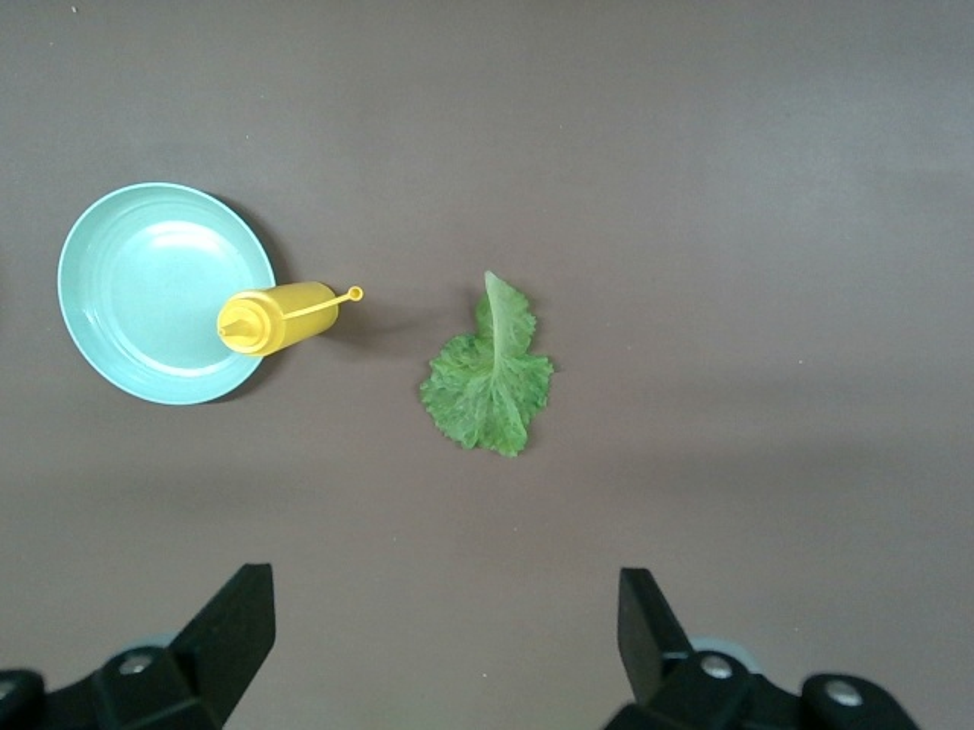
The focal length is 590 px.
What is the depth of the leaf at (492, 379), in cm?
56.6
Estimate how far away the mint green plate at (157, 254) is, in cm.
54.3
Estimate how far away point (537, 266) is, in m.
0.54
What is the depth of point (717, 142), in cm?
51.4
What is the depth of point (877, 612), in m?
0.60
